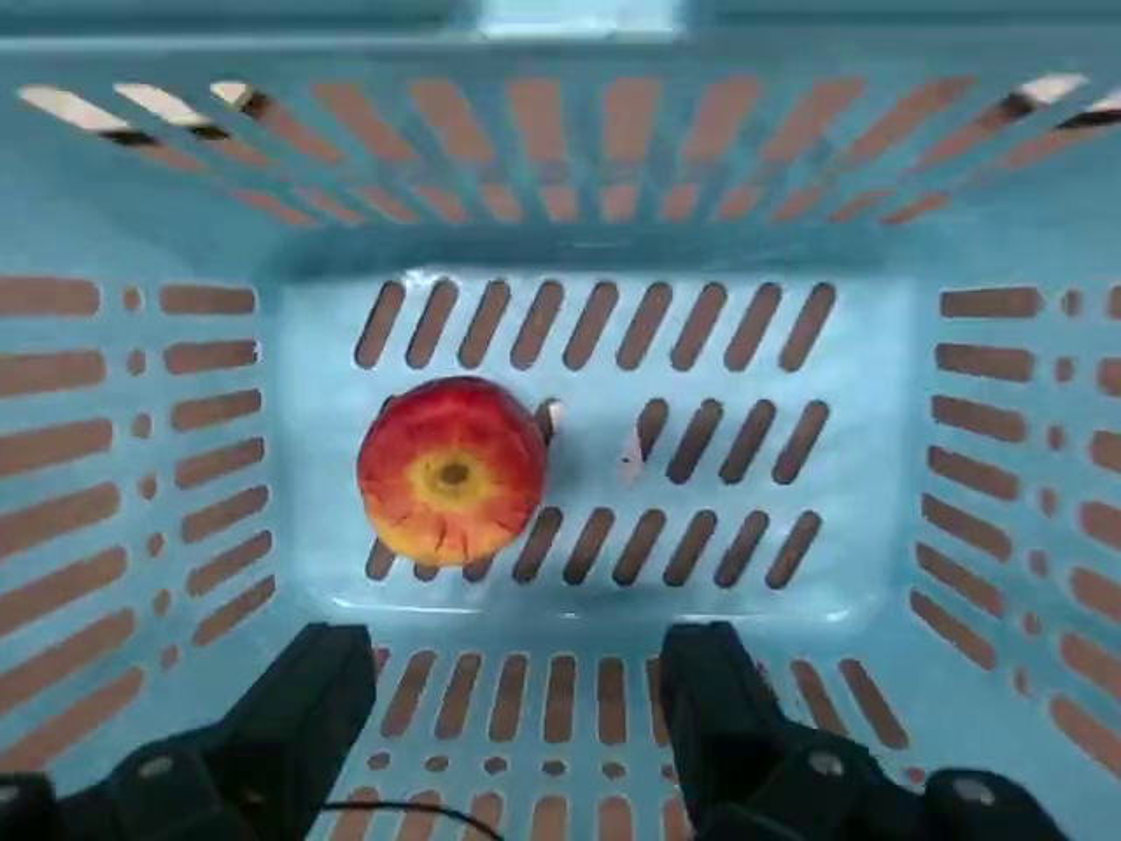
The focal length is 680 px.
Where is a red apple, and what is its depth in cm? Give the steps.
Pixel: (452, 454)
Edges: (366, 511), (537, 431)
Apparent size = √((537 − 366)² + (511 − 431)²) = 189 px
Real size ≈ 6.6 cm
Distance = focal length × real size ÷ apparent size = 680 × 6.6 ÷ 189 = 23.7 cm
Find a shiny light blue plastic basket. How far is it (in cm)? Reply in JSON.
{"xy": [796, 279], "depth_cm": 27.0}
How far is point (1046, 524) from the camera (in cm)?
19.8
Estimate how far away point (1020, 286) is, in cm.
20.6
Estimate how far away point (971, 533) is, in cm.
23.2
